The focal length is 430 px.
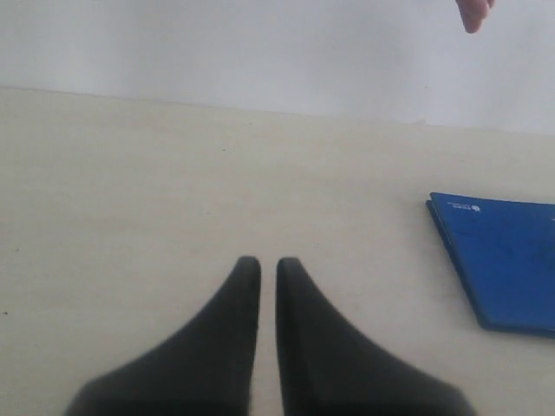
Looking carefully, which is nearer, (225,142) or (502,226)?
(502,226)

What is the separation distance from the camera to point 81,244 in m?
0.389

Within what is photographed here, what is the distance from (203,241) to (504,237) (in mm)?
314

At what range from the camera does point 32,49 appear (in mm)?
617

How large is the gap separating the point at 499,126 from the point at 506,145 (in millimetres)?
55

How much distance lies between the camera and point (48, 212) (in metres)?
0.420

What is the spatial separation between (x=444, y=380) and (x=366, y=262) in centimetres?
12.7

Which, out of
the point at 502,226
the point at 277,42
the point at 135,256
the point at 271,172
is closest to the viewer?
the point at 135,256

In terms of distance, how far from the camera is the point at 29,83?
0.645 meters

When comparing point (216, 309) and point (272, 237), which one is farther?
point (272, 237)

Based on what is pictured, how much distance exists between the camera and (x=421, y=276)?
1.343 ft

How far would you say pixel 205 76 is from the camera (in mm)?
658

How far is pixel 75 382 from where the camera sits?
0.282 meters

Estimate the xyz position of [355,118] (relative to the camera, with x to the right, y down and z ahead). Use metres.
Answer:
(0.134, -0.119, 0.717)

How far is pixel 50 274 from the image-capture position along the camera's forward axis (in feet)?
1.169

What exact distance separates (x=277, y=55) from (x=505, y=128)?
1.381 ft

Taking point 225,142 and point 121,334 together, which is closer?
point 121,334

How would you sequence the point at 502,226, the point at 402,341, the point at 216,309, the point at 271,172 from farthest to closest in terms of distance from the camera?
the point at 271,172, the point at 502,226, the point at 402,341, the point at 216,309

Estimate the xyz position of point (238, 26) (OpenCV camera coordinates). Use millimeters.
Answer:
(-55, -235, 619)

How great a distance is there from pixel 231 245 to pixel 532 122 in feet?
2.020

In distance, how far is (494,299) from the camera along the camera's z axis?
378 mm

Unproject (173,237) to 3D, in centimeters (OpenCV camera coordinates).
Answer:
(-10.0, 4.7, 41.3)

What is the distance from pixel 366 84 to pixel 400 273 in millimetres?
371
